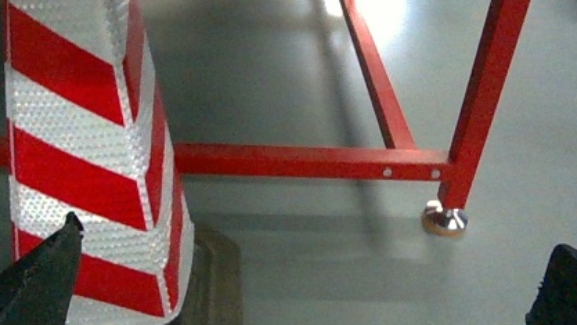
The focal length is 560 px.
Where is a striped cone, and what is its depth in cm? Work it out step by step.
Pixel: (90, 145)
Edge pixels: (7, 74), (151, 62)
Span in the image = √((151 − 7)² + (74 − 62)²) = 144 px
Actual span ≈ 16.1 cm
Distance from the camera = focal length × actual span ÷ span in the image = 560 × 16.1 ÷ 144 = 62.6 cm
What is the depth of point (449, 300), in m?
0.844
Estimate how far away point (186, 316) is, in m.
0.728
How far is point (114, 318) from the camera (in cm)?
66.1
